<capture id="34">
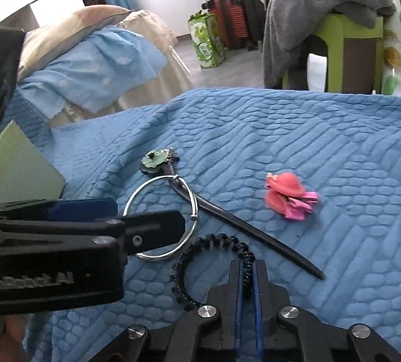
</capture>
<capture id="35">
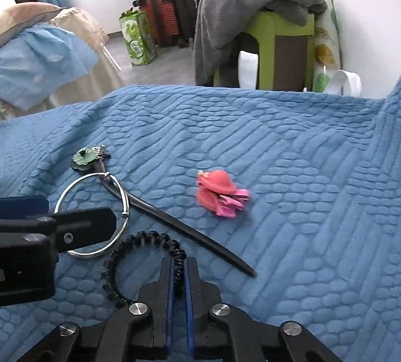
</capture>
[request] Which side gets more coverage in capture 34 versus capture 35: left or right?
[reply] left
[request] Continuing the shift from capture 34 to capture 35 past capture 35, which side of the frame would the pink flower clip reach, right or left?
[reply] left
